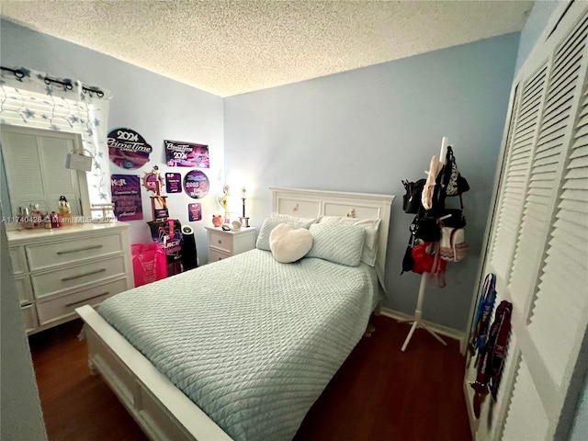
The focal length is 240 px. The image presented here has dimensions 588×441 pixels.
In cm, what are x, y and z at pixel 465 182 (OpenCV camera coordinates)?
(119, -27, 167)

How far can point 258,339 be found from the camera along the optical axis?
3.66ft

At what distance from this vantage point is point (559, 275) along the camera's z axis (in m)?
0.71

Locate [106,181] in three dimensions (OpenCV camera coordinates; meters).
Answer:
(-1.81, -0.38, 2.31)

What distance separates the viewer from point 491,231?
1.65 meters

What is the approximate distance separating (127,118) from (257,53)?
1.46m

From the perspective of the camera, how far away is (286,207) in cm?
278

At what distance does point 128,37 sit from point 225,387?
254 centimetres

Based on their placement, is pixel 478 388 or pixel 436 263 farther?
pixel 436 263

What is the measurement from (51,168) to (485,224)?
3.53 meters

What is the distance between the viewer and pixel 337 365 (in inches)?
51.5

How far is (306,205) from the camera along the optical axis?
262cm

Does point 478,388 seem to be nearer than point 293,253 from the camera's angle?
Yes

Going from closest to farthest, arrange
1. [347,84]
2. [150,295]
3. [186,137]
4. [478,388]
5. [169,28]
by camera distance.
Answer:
[478,388]
[150,295]
[169,28]
[347,84]
[186,137]

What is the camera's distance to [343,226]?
6.95 ft

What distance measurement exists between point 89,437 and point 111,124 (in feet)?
7.90

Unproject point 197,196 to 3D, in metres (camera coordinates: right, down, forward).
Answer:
(-1.25, -0.32, 3.11)

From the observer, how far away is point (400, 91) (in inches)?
81.6

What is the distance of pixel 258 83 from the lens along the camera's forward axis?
2.67 metres

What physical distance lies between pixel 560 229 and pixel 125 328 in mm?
1837

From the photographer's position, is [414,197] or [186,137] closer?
[414,197]

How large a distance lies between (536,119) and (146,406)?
86.5 inches

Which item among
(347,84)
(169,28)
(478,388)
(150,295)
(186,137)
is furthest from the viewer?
(186,137)
